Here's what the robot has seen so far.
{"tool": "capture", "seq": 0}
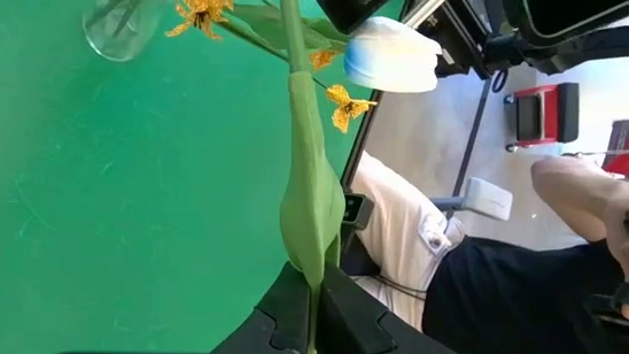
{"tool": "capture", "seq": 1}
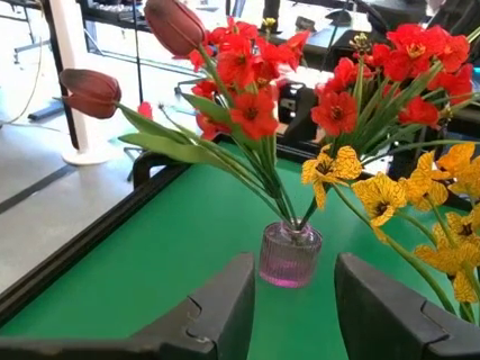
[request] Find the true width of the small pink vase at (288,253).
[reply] Around 6.5 cm
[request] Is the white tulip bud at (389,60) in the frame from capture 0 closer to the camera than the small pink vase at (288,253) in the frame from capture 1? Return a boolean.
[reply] True
